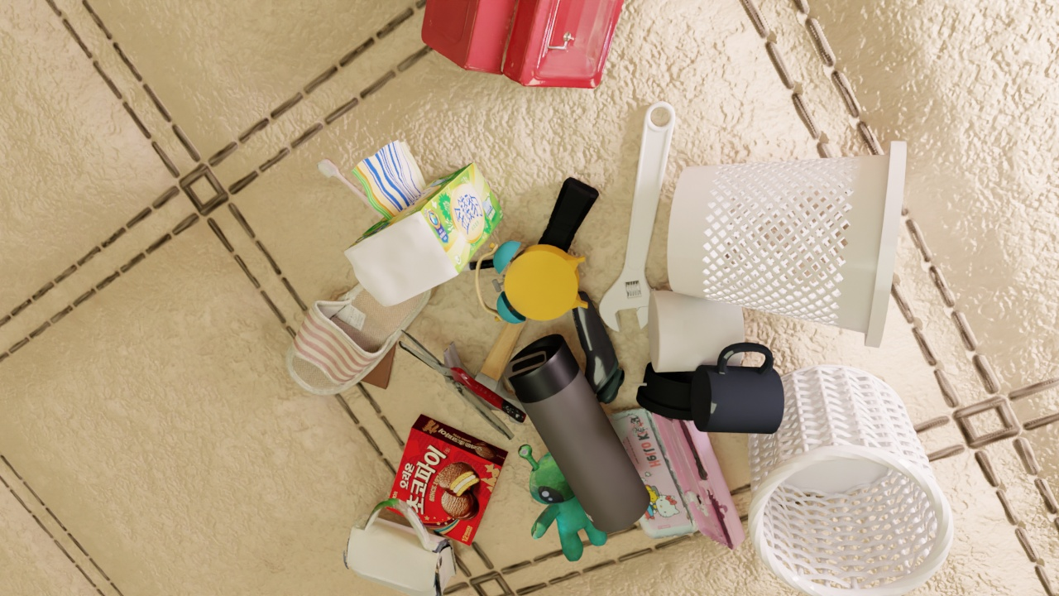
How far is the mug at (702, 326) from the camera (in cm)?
86.3
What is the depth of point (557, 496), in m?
0.974
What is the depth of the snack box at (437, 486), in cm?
106.6
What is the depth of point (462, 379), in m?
0.941
